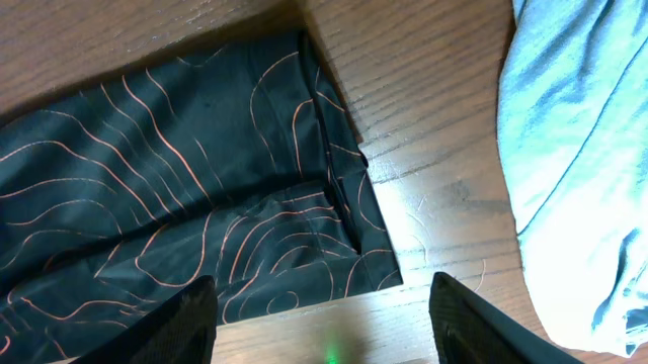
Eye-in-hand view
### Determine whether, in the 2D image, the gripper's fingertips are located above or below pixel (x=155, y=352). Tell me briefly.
The gripper's fingertips appear above pixel (x=155, y=352) in the 2D image.

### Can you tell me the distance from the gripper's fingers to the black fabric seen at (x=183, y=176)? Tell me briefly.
The black fabric seen at (x=183, y=176) is located 11.4 centimeters from the end effector's fingertips.

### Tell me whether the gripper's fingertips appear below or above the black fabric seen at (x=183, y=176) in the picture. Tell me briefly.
The gripper's fingertips appear below the black fabric seen at (x=183, y=176) in the picture.

